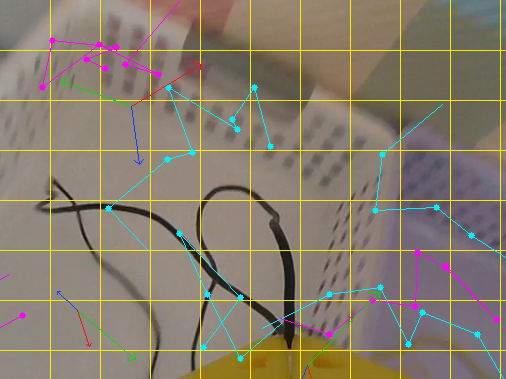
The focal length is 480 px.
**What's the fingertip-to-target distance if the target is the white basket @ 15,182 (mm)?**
Right now, the white basket @ 15,182 is 239 millimeters from the gripper tips.

